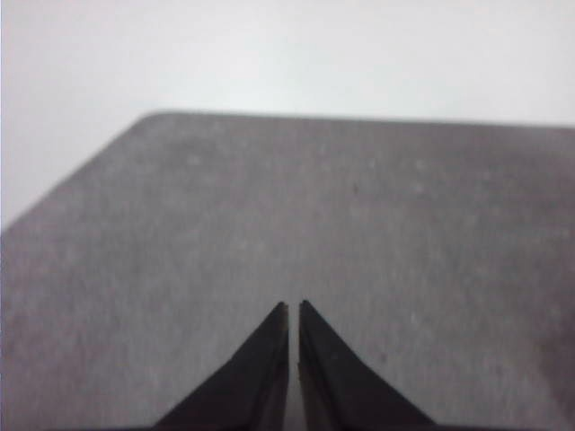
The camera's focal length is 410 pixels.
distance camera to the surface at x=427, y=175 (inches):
20.5
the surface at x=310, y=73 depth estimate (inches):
26.9
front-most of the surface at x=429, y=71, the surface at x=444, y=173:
surface at x=444, y=173
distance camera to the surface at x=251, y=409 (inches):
2.8
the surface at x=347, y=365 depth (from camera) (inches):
3.3
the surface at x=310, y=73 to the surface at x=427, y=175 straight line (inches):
11.2
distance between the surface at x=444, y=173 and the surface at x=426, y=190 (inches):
2.4
